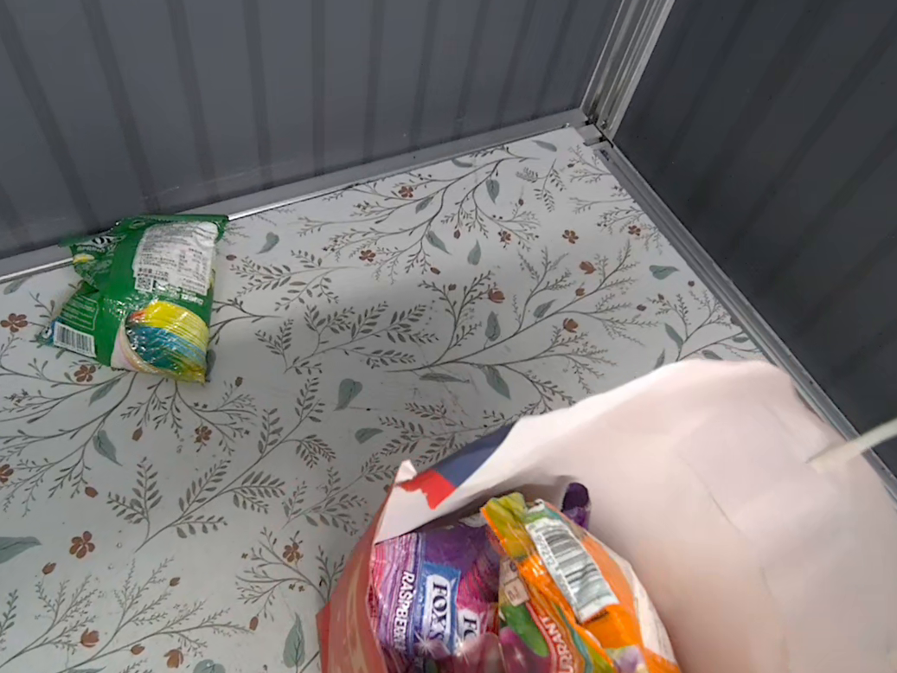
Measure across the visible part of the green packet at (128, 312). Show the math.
Physical size: about 12.6 cm
Edges: (121, 368), (143, 215)
Apparent size = sqrt((143 - 121)^2 + (368 - 215)^2) = 155 px
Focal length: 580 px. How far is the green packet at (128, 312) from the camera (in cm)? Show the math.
Depth = focal length * physical size / apparent size = 580 * 12.6 / 155 = 47.1 cm
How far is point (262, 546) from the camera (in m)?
0.416
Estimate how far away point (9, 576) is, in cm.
38.5
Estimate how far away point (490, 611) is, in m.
0.195
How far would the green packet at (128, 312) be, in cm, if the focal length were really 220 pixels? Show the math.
Depth = focal length * physical size / apparent size = 220 * 12.6 / 155 = 17.9 cm
